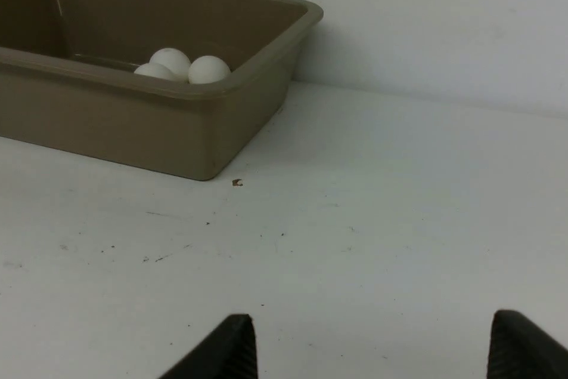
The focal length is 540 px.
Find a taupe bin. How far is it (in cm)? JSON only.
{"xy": [61, 40], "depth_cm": 57.2}
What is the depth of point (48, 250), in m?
0.349
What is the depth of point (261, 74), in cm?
39.0
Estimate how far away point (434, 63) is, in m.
0.569
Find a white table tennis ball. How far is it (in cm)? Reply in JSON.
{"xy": [169, 56], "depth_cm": 52.1}
